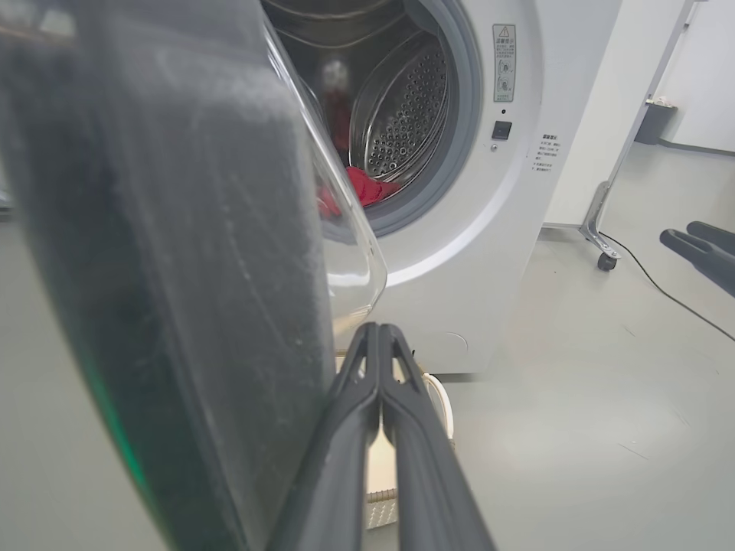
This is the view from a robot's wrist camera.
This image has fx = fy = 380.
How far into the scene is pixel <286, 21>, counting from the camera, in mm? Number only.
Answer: 644
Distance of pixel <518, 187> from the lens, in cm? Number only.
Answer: 46.6
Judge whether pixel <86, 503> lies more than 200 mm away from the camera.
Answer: Yes
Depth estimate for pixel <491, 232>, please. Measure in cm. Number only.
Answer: 50.3
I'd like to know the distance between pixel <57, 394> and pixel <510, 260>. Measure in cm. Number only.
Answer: 73.8
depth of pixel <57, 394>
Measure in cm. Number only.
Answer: 59.6
